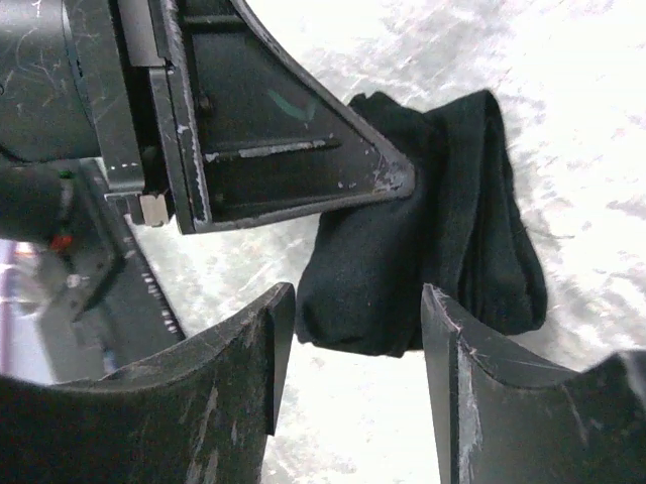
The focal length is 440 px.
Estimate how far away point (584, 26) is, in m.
0.180
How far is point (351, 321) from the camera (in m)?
0.157
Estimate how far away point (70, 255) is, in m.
0.342
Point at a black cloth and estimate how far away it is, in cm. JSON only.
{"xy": [444, 237], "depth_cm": 17.2}
